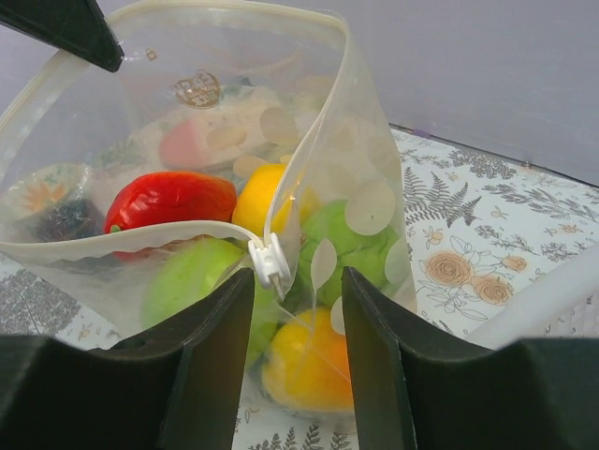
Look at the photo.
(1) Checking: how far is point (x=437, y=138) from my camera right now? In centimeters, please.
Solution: 52.0
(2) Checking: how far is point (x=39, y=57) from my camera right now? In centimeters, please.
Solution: 57.4
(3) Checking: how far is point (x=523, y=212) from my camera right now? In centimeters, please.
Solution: 37.0
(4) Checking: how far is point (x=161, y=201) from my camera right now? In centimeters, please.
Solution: 21.0
